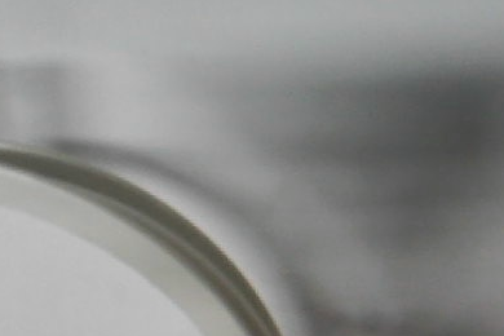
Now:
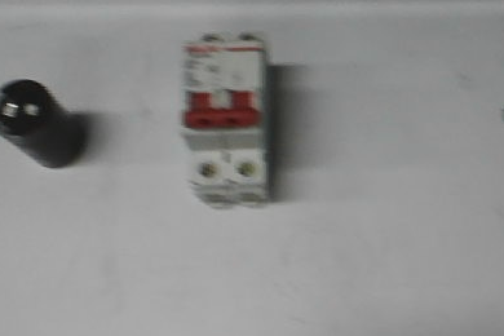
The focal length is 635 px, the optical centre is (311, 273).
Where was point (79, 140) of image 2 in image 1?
out of view
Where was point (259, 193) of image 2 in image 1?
out of view
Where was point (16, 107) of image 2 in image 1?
out of view
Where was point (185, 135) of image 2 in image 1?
out of view
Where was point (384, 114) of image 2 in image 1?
out of view
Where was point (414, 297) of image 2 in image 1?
out of view
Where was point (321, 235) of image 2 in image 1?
out of view
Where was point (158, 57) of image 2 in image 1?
out of view
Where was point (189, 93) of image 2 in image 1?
out of view
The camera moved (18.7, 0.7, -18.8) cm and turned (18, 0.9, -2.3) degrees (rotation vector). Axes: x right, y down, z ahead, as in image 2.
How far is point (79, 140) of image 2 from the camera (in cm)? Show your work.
Match in image 1: out of view, so can't triangulate
Depth ≈ 33.8 cm
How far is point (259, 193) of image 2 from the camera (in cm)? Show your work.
Match in image 1: out of view, so can't triangulate
Depth ≈ 31.6 cm
